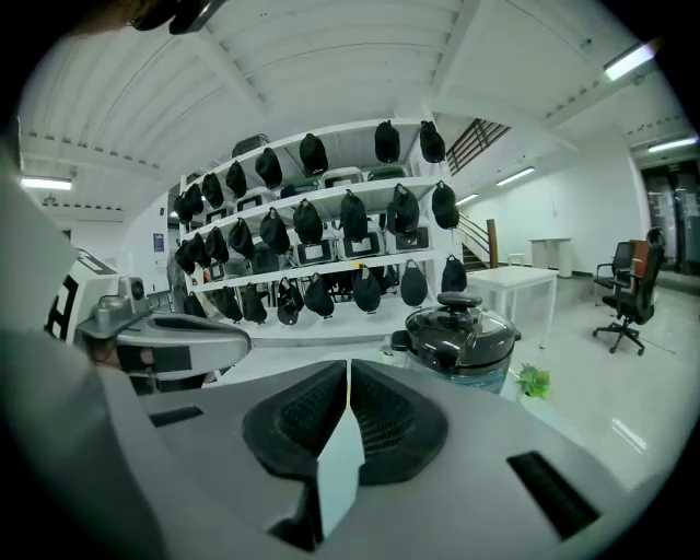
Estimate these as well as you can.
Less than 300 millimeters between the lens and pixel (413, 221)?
No
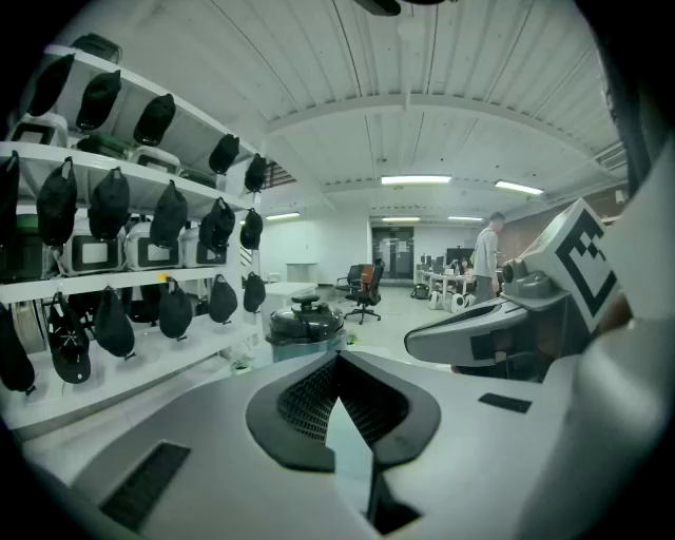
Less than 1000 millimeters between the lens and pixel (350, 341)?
Yes
